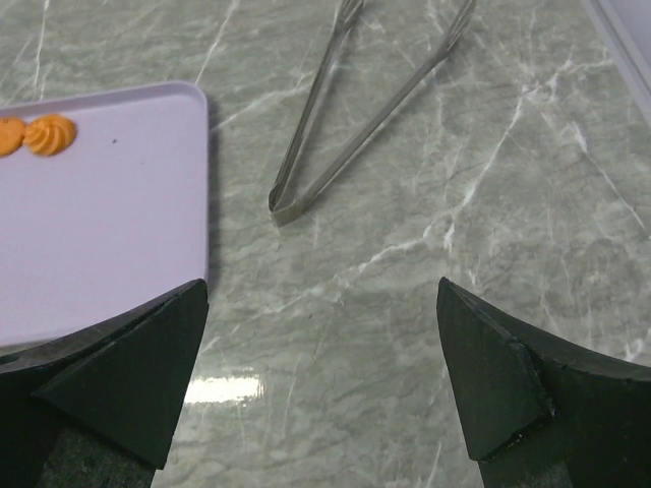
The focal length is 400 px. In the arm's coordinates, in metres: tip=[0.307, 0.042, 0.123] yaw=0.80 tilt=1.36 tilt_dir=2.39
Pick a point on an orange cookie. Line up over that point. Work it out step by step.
Orange cookie: at (51, 132)
Going straight down, the gripper lands at: (340, 356)
Gap right in the picture: about -0.242 m
Gap up in the picture: about 0.180 m
Picture right, in the arm's axes = (cos(yaw), sin(yaw)) = (cos(0.80), sin(0.80)) = (0.697, 0.717)
Picture up, in the arm's axes = (-sin(yaw), cos(yaw)) = (-0.717, 0.697)
Move = gap right * picture right + gap up * picture up = -0.242 * (0.697, 0.717) + 0.180 * (-0.717, 0.697) = (-0.298, -0.048) m
New position = tip + move = (0.307, 0.042) + (-0.298, -0.048) = (0.009, -0.006) m
Distance to move = sqrt((-0.298)^2 + (-0.048)^2) = 0.302 m
Lined up to begin with (within 0.02 m)? 0.302 >= 0.02, so no
